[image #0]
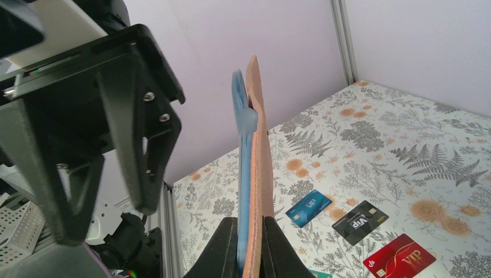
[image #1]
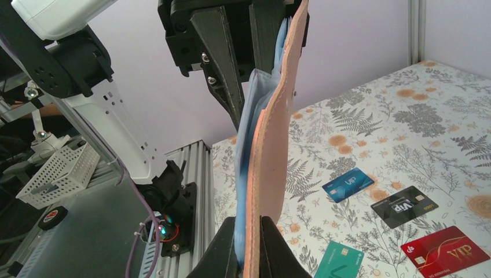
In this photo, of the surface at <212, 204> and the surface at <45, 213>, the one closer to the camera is the surface at <212, 204>.
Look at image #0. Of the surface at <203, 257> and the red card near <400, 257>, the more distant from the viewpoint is the red card near <400, 257>.
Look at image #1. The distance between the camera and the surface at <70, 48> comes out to 34.0 cm.
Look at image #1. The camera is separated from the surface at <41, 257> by 65.3 cm.
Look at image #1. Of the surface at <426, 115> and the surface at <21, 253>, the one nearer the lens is the surface at <426, 115>.
